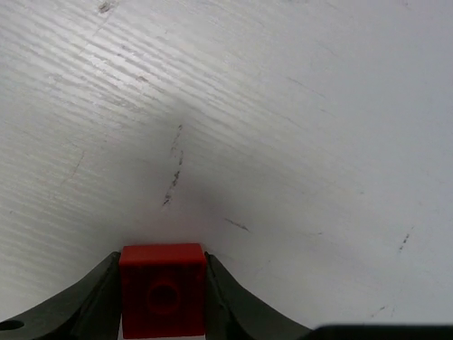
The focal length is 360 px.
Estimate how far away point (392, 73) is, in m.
0.138
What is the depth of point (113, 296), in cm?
11.9
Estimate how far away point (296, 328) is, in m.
0.074
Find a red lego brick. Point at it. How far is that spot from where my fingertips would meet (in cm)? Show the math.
Where the fingertips would meet: at (164, 261), depth ≈ 14.9 cm
Red lego brick: at (162, 276), depth ≈ 13.0 cm
Ahead = object depth − fingertip depth = 13.0 − 14.9 = -1.9 cm
Right of the fingertips ≈ 0.0 cm
Down from the fingertips ≈ 0.3 cm
Total distance = √(ahead² + right² + down²) = √((-1.9)² + 0.0² + 0.3²) = 1.9 cm
